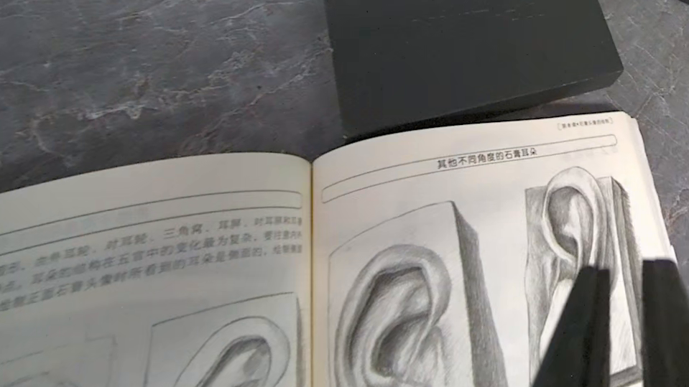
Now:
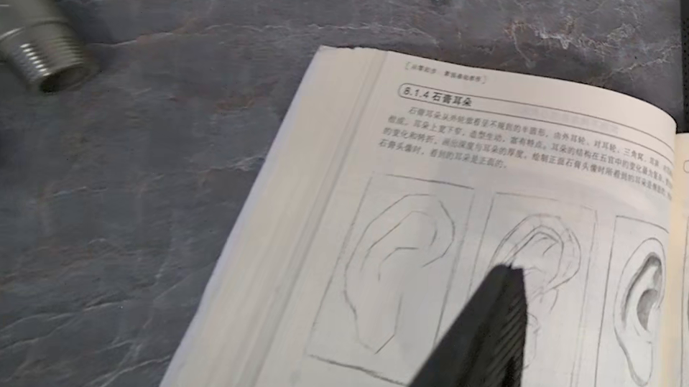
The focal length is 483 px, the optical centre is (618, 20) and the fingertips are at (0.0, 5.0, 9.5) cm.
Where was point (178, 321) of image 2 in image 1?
out of view
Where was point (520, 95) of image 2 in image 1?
out of view
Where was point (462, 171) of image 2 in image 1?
out of view
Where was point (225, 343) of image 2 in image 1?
out of view
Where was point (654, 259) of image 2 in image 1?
[246, 343]
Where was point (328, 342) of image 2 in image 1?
out of view
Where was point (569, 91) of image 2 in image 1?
[61, 193]
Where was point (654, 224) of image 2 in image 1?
[240, 300]
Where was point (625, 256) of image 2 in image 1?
[175, 370]
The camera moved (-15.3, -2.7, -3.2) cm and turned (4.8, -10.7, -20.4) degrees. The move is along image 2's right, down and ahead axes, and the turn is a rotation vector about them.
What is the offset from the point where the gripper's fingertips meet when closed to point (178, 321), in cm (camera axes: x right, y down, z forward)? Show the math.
In image 1: out of view, so can't triangulate
Depth ≈ 18.2 cm
Right of the camera ≈ -16.6 cm
Down from the camera ≈ 10.7 cm
From the fingertips = (right, down, depth) - fingertips = (-16.6, 10.7, 18.2) - (0.0, 5.0, 9.5) = (-16.6, 5.7, 8.7) cm
Would closing now pinch that exact spot? no
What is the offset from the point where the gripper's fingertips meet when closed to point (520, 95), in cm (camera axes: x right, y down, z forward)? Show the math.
In image 1: out of view, so can't triangulate
Depth ≈ 24.2 cm
Right of the camera ≈ -4.9 cm
Down from the camera ≈ 3.5 cm
From the fingertips = (right, down, depth) - fingertips = (-4.9, 3.5, 24.2) - (0.0, 5.0, 9.5) = (-4.9, -1.5, 14.7) cm
Would closing now pinch that exact spot? no
